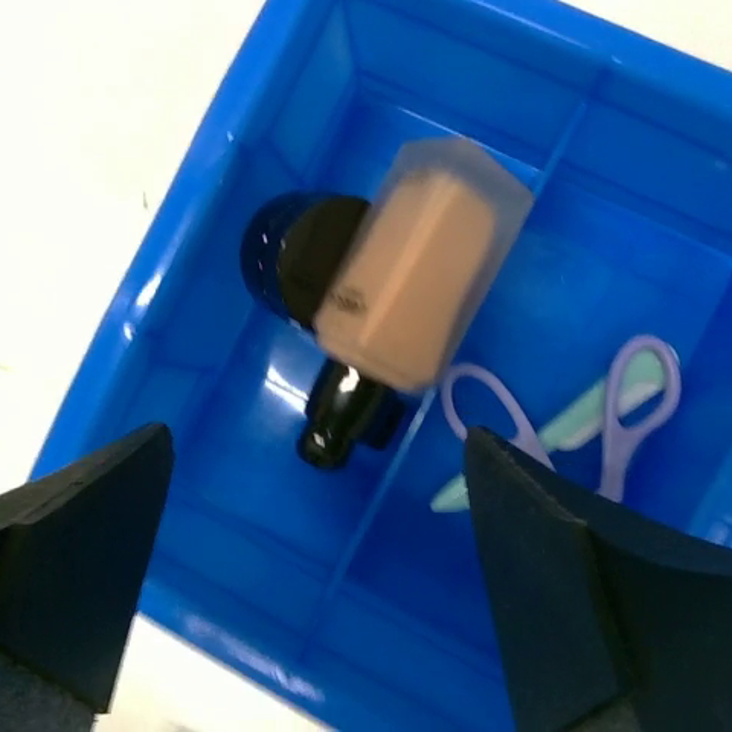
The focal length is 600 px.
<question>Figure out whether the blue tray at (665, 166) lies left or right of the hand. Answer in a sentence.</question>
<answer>Pretty sure it's right.</answer>
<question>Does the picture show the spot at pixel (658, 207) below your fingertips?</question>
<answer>No.</answer>
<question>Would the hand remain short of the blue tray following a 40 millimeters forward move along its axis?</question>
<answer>yes</answer>
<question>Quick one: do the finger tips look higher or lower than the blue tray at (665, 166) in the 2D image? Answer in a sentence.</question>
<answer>The finger tips are lower in the 2D image.</answer>
